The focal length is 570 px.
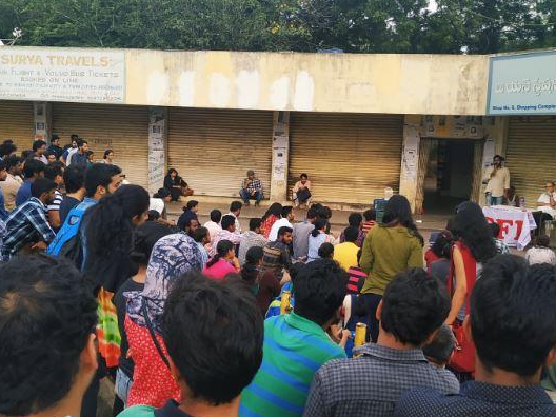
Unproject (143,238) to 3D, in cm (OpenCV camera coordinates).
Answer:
(-74, 16, 314)

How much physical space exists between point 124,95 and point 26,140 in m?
4.24

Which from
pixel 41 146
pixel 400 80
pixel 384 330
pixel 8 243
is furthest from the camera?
pixel 400 80

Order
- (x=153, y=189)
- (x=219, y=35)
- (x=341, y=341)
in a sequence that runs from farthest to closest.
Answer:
(x=219, y=35) → (x=153, y=189) → (x=341, y=341)

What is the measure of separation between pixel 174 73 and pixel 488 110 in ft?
25.1

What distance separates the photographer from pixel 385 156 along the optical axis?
1524 centimetres

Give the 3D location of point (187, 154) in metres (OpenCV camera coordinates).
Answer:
(-2.57, -1.55, 16.23)

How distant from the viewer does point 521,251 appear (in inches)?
432

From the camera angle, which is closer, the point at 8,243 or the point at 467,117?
the point at 8,243

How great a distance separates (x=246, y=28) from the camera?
23256 mm

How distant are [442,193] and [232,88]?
8.67 metres

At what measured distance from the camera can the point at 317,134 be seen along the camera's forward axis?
15.5 m

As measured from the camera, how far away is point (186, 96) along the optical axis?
1446cm

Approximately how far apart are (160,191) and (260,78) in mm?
5869

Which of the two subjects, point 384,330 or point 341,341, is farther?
point 341,341

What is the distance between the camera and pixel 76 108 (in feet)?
54.2

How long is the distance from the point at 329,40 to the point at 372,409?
1014 inches

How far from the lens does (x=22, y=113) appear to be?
55.1 feet

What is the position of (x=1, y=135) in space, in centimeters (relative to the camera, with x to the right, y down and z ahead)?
(-822, -218, 1700)

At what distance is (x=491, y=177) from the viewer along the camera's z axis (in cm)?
1321

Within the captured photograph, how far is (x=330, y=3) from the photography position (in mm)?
25612

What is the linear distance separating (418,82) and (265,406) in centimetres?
1222
